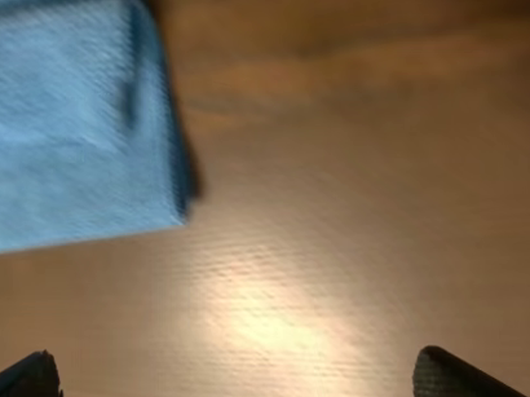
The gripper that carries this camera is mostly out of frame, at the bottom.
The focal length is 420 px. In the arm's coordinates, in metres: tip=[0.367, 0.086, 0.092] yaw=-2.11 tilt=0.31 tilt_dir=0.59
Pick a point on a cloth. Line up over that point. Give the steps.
Cloth: at (0, 141)
Spot straight below the gripper: (293, 240)
Error right in the image ~ -0.148 m
Error up in the image ~ 0.041 m
Image right, in the arm's axes = (cos(yaw), sin(yaw)) = (cos(-2.11), sin(-2.11)) = (-0.513, -0.858)
Image up, in the arm's axes = (-sin(yaw), cos(yaw)) = (0.858, -0.513)
Move = error right * image right + error up * image up = -0.148 * (-0.513, -0.858) + 0.041 * (0.858, -0.513) = (0.111, 0.106) m
New position = tip + move = (0.367, 0.086) + (0.111, 0.106) = (0.478, 0.192) m
Length of the move = sqrt(0.111**2 + 0.106**2) = 0.153 m
Lined up already (within 0.02 m)? 0.153 >= 0.02, so no
